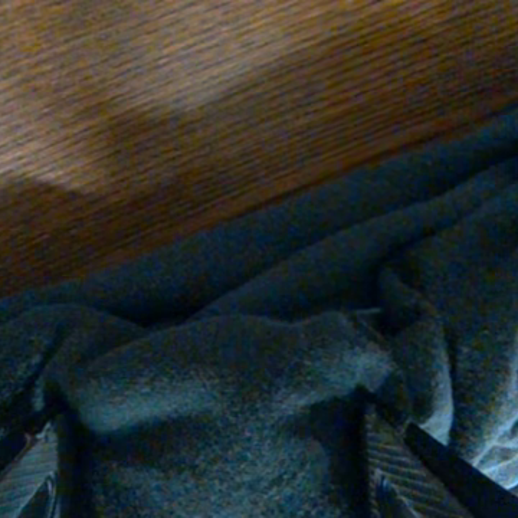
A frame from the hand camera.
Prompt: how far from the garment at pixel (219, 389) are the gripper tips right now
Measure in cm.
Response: 1.7

